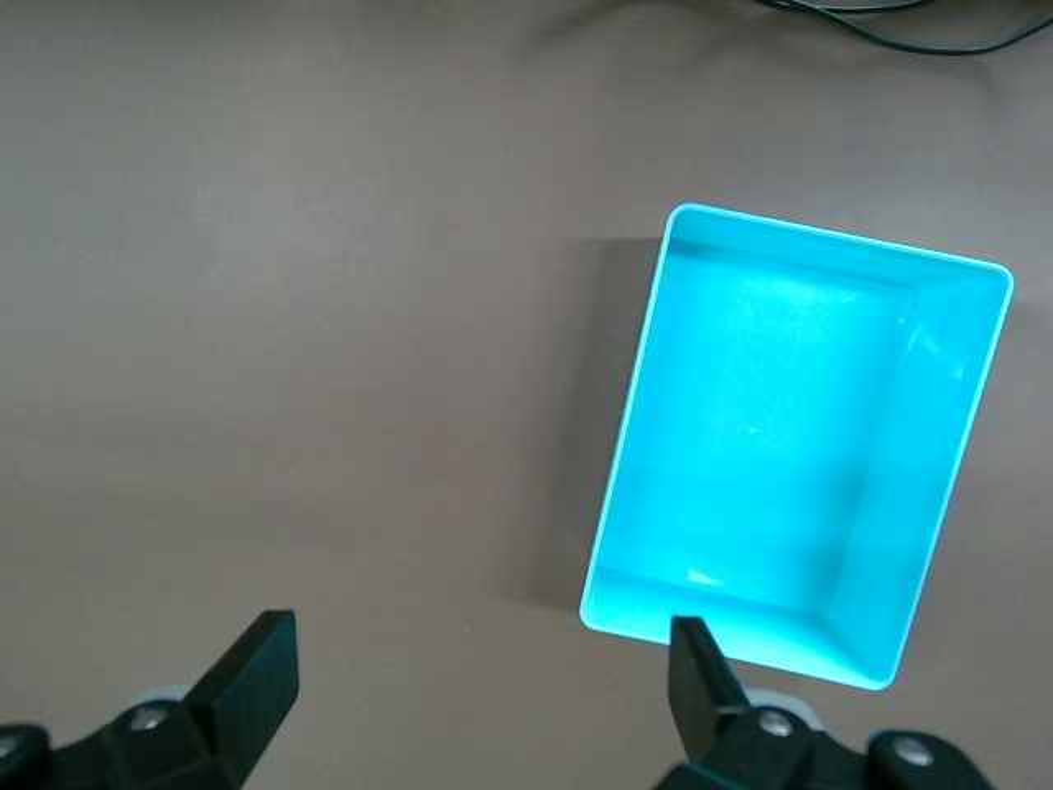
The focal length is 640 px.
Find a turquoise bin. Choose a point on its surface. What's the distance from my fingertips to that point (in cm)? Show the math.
Where the fingertips would meet: at (488, 629), depth ≈ 16.4 cm
Turquoise bin: at (813, 362), depth ≈ 54.6 cm
Ahead = object depth - fingertip depth = 54.6 - 16.4 = 38.2 cm
Right of the fingertips ≈ 25.4 cm
Down from the fingertips ≈ -9.0 cm
Straight-line distance = sqrt(ahead^2 + right^2 + down^2) = sqrt(38.2^2 + 25.4^2 + (-9.0)^2) = 46.7 cm
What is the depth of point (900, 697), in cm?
57.8
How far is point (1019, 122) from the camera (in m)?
0.511
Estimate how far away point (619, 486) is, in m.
0.572
